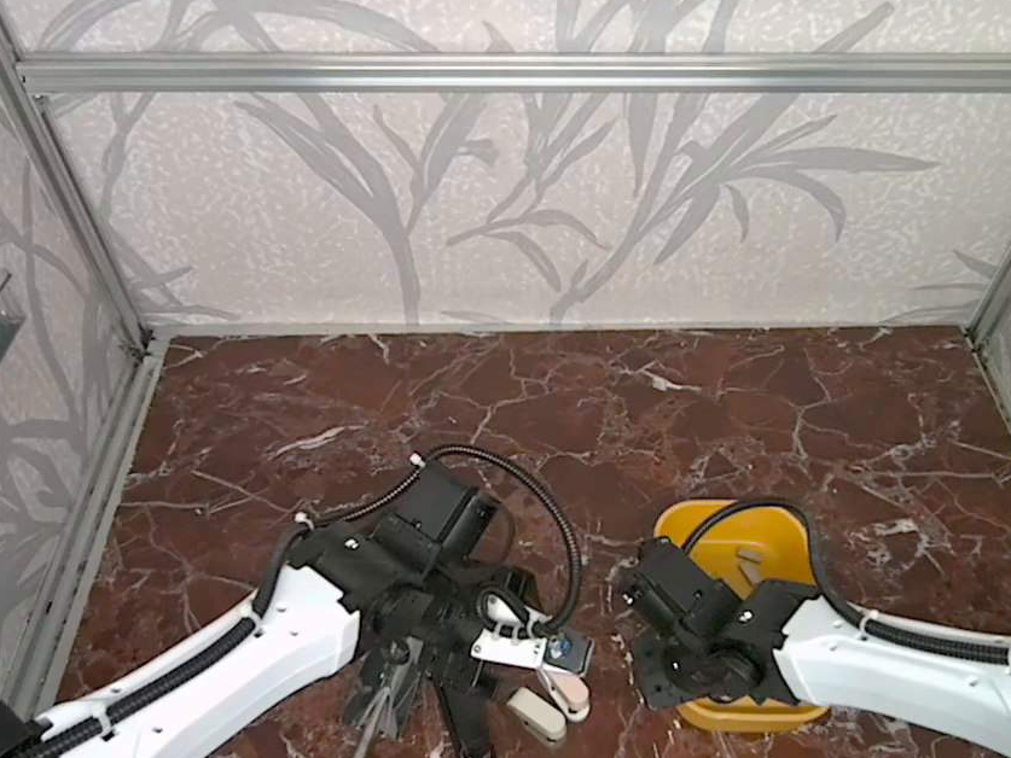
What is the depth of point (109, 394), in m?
1.221
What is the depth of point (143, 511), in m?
1.054
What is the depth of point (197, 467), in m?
1.094
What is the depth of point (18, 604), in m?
1.007
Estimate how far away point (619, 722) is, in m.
0.894
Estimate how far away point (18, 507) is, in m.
1.010
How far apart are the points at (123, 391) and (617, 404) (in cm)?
68.0
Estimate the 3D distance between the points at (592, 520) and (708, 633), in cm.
36.4
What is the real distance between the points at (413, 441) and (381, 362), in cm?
14.5
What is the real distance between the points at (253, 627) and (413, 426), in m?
0.626
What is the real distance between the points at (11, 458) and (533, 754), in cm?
66.0
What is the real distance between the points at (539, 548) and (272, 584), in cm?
50.1
